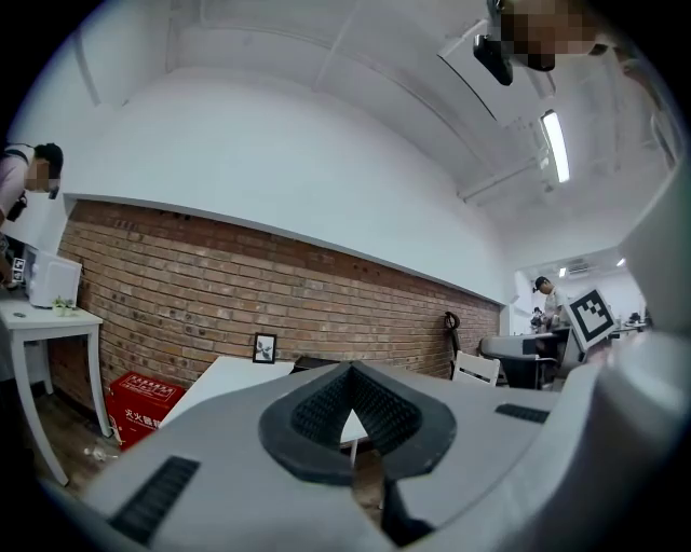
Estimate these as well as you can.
Range to the table at (226,381)?
[A] 807 millimeters
[B] 238 millimeters
[C] 439 millimeters
[D] 130 millimeters
Answer: C
Could you check which is nearer to the camera, the point at (311,170) or the point at (451,271)?
[A] the point at (311,170)
[B] the point at (451,271)
Answer: A
Let me know whether the point at (278,153) is farther from the camera than 2000 millimeters.
[A] No
[B] Yes
Answer: A
Give me the depth of the point at (364,336).
[A] 481 millimeters
[B] 1028 millimeters
[C] 2194 millimeters
[D] 226 millimeters
Answer: B
